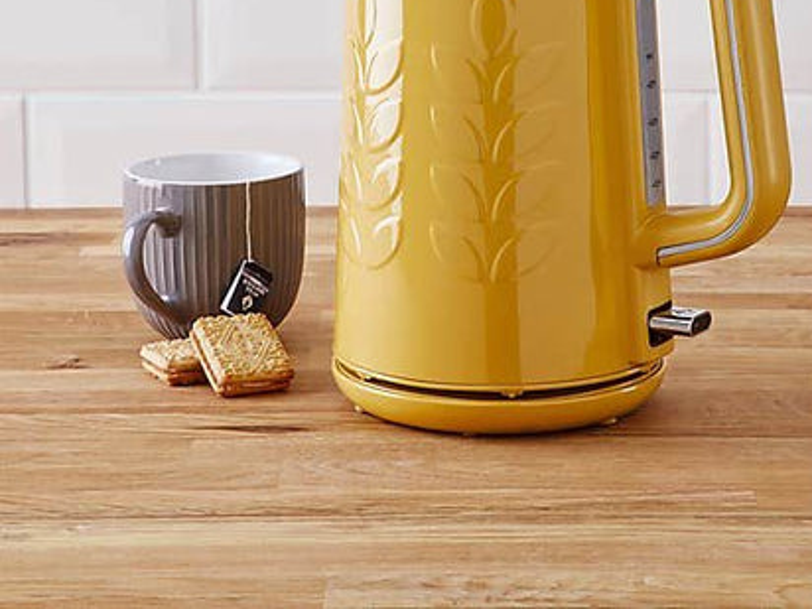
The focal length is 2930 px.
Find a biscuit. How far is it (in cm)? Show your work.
Position in the image: (241, 355)
Opposite edges: (192, 328), (290, 381)
Apparent size = sqrt((290 - 192)^2 + (381 - 328)^2) = 111 px
Physical size: about 4.8 cm
Distance = focal length * physical size / apparent size = 2930 * 4.8 / 111 = 126.7 cm
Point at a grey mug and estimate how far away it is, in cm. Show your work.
Position in the image: (211, 233)
Opposite edges: (125, 272), (304, 188)
Apparent size = sqrt((304 - 125)^2 + (272 - 188)^2) = 198 px
Physical size: about 8.8 cm
Distance = focal length * physical size / apparent size = 2930 * 8.8 / 198 = 130.2 cm
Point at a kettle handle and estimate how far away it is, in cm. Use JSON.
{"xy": [734, 54], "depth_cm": 115.5}
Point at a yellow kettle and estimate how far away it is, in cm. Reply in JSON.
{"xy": [529, 131], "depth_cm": 116.8}
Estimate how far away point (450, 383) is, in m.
1.181
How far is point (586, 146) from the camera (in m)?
1.178
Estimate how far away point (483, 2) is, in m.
1.164
